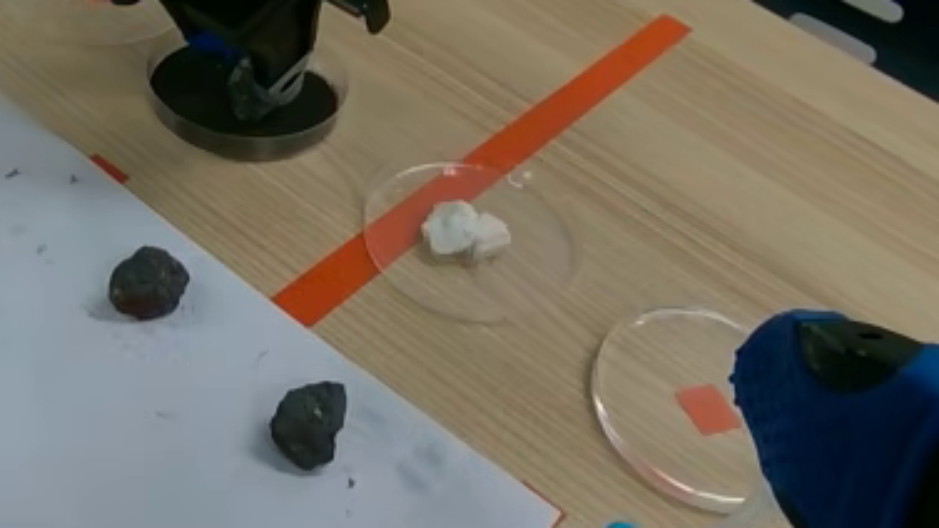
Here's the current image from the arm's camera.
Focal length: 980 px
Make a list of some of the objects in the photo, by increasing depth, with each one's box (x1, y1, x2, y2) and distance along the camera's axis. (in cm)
dark rock: [269, 381, 346, 471]; 31.6 cm
dark rock: [107, 247, 189, 319]; 34.2 cm
red plastic object: [677, 384, 742, 436]; 37.7 cm
clear petri dish: [590, 306, 762, 513]; 37.7 cm
white rock: [421, 202, 478, 257]; 39.6 cm
white rock: [471, 212, 511, 264]; 40.0 cm
clear petri dish: [364, 162, 578, 324]; 40.2 cm
clear petri dish: [144, 30, 349, 162]; 42.5 cm

